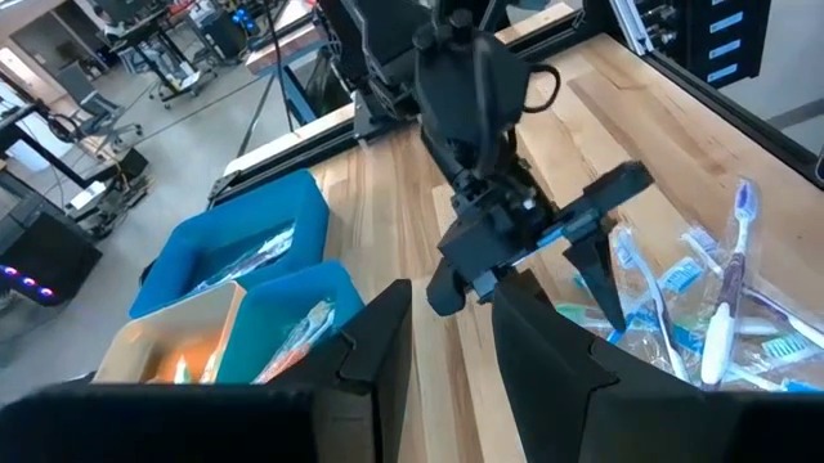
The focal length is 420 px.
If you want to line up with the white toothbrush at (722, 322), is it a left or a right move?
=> right
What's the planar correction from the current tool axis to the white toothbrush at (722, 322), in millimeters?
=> 194 mm right; 92 mm down
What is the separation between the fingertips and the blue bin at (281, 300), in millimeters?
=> ~387 mm
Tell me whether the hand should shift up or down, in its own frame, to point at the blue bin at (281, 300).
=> down
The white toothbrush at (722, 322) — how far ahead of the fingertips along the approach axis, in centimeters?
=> ~14.1 cm
